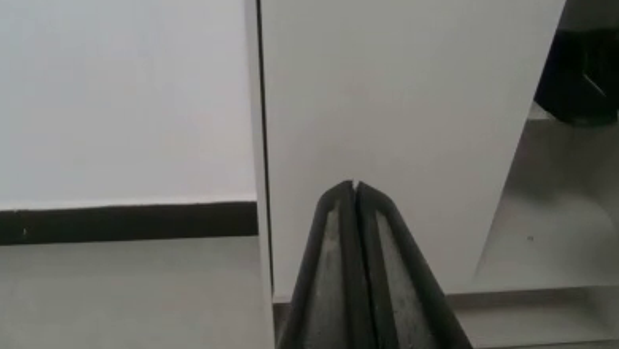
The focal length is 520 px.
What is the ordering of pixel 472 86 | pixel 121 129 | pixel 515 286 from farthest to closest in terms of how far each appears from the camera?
pixel 121 129, pixel 515 286, pixel 472 86

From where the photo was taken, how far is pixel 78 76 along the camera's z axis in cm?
74.7

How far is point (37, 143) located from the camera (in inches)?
31.62

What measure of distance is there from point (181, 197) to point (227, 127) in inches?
6.20

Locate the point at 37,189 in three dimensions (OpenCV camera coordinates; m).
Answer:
(-0.444, 0.025, 0.849)

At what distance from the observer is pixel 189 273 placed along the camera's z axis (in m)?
0.856

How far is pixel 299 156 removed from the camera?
1.631 ft

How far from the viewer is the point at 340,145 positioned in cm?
49.7

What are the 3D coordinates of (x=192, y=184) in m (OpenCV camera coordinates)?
(-0.195, 0.018, 0.870)

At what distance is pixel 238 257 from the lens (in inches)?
34.81

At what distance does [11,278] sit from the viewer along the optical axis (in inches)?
33.25

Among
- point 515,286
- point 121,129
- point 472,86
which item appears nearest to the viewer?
point 472,86

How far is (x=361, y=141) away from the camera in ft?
1.635

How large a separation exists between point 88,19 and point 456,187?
0.519 meters

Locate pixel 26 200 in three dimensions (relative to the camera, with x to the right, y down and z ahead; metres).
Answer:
(-0.468, 0.044, 0.859)

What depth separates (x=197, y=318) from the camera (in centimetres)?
79.2

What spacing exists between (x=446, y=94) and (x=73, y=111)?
1.827 ft

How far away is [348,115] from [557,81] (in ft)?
1.010

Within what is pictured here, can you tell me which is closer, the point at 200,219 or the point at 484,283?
the point at 484,283

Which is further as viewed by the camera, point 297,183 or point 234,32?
point 234,32

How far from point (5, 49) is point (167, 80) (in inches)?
8.39

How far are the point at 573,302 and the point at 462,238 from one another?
1.087 feet

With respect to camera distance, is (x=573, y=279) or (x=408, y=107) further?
(x=573, y=279)
